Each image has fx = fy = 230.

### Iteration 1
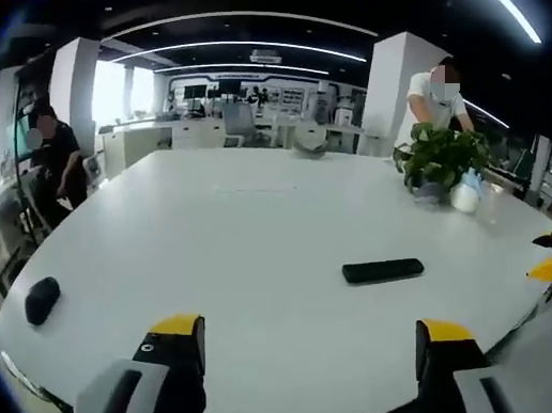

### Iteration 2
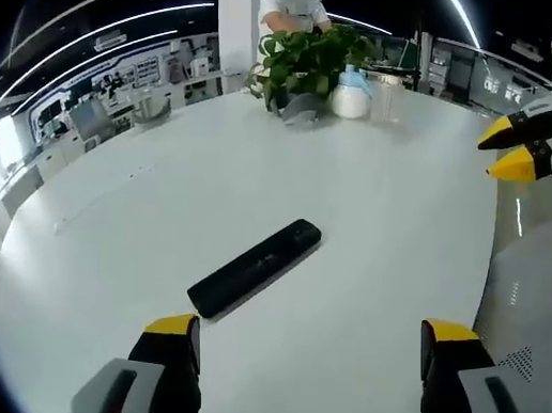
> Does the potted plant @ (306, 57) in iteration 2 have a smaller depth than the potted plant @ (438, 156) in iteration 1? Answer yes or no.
yes
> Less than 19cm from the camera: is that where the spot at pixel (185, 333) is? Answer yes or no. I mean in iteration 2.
yes
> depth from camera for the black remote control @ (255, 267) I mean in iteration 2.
approximately 21cm
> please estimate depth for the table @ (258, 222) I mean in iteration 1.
approximately 47cm
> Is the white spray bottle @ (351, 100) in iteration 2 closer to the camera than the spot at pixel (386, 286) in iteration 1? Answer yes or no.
no
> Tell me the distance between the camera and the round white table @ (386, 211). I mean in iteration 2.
approximately 27cm
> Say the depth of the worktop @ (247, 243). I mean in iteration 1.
approximately 40cm
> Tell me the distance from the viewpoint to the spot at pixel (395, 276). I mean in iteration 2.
approximately 20cm
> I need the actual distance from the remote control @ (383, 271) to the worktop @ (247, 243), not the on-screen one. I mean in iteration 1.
approximately 24cm
